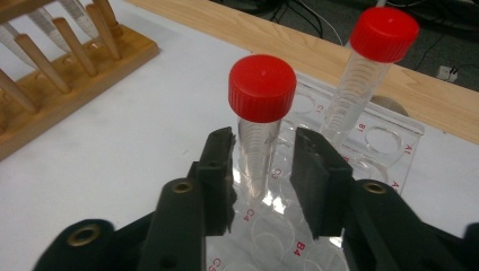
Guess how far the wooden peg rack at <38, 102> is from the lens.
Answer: 22.5 cm
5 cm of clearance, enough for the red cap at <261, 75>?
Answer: yes
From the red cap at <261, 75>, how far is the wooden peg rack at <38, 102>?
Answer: 24.5 cm
